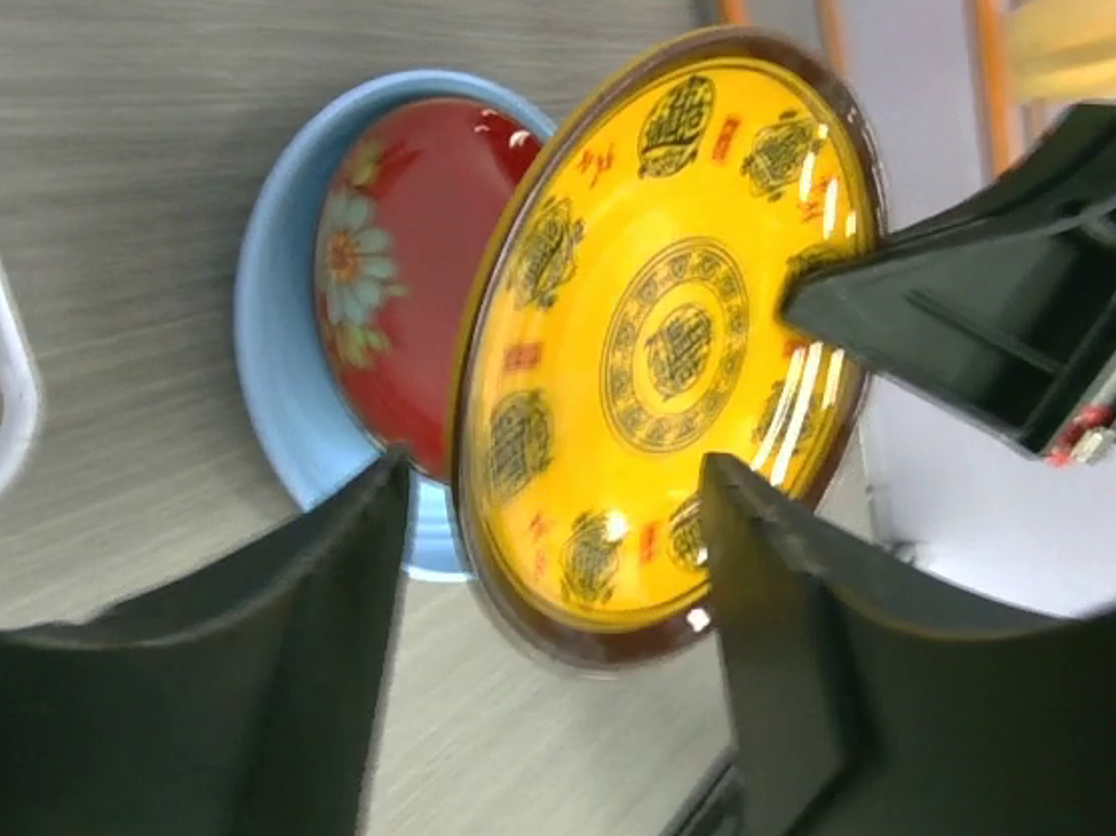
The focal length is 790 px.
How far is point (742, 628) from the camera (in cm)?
11.2
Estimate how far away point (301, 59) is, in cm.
28.4
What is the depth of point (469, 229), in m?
0.327
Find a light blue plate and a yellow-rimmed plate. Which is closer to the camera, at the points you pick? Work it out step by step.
Light blue plate: pixel (313, 442), depth ≈ 26.4 cm
Yellow-rimmed plate: pixel (630, 351), depth ≈ 18.6 cm
Compare the depths: 18.6 < 26.4
Closer to the camera: yellow-rimmed plate
